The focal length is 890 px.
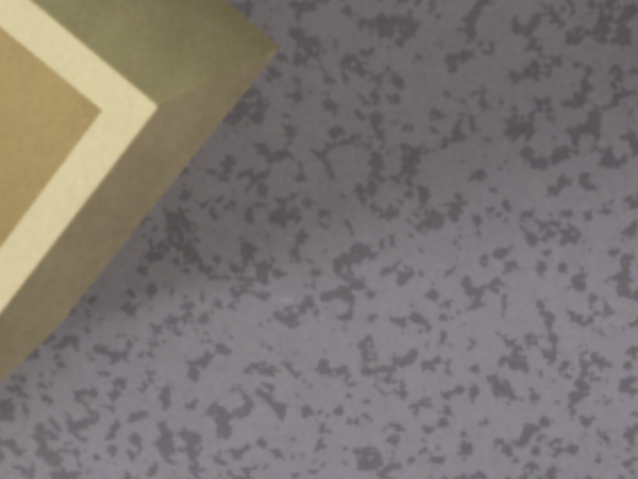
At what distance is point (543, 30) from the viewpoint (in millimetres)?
160

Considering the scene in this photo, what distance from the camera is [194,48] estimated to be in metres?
0.124

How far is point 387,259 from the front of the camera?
177 millimetres

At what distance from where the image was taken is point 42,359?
0.193 m

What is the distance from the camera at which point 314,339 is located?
18.4cm

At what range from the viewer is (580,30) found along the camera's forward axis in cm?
15.9
